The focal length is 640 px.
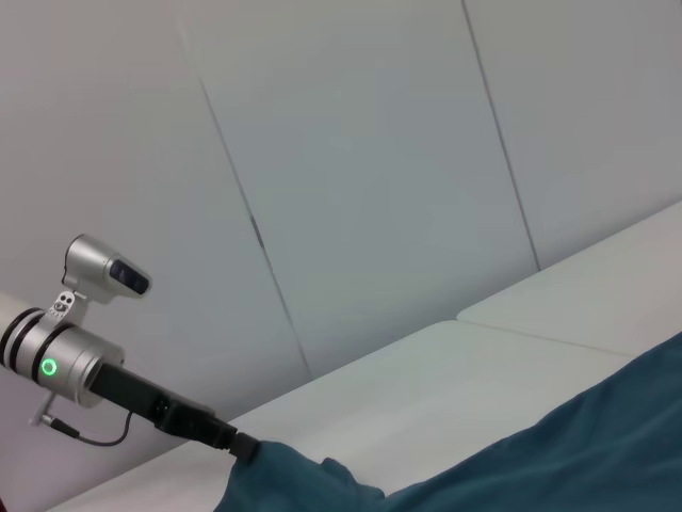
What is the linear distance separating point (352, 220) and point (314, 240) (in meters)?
0.061

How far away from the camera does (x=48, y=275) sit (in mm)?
781

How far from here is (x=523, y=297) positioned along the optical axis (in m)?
0.870

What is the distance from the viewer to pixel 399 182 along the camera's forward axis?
92.0 centimetres

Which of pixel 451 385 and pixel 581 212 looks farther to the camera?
pixel 581 212

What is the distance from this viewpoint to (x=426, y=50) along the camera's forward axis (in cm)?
92.3

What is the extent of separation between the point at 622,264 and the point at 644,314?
0.631 ft

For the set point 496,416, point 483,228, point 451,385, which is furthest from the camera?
point 483,228

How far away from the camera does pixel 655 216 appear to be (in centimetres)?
102.2

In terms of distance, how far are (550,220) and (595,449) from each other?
589mm

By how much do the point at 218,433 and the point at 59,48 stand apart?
1.707ft

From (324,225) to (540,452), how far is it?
483mm

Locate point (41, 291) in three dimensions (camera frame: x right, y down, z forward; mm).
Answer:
(-366, 38, 779)

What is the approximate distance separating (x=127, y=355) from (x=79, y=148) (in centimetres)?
25.9

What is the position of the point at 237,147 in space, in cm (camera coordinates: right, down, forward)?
(-14.4, -14.7, 84.7)

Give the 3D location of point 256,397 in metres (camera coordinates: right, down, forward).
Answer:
(-0.122, 0.185, 0.870)

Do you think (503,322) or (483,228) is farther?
(483,228)

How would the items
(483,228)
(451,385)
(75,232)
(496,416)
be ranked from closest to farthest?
1. (496,416)
2. (451,385)
3. (75,232)
4. (483,228)

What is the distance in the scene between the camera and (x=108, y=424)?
807 mm

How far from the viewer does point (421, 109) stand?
92.5 centimetres

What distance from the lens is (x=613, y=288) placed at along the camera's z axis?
30.57 inches

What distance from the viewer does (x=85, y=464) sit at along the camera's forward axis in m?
0.796

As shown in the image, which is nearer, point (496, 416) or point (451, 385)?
point (496, 416)
